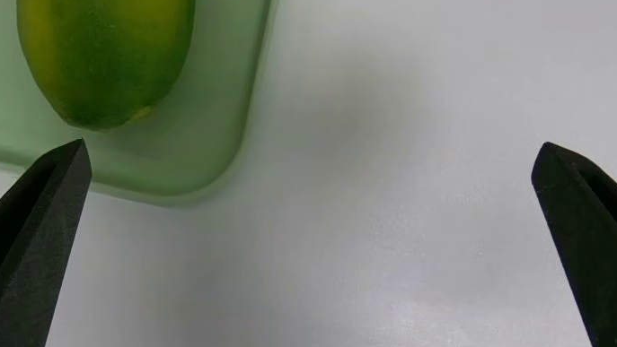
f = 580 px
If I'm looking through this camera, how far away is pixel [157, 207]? 0.246 metres
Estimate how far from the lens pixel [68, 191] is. 0.104 metres
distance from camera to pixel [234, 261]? 0.246 metres
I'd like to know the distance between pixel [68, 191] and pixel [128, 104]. 0.100 metres
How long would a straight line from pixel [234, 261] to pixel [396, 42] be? 0.114 metres
